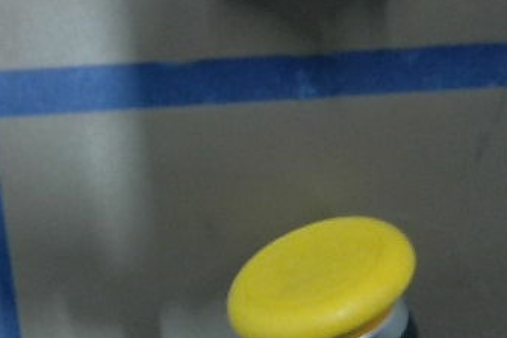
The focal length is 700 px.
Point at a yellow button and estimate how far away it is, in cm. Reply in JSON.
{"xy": [324, 279], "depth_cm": 13.5}
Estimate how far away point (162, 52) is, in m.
0.15
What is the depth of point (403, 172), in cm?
15.9
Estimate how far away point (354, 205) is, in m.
0.16
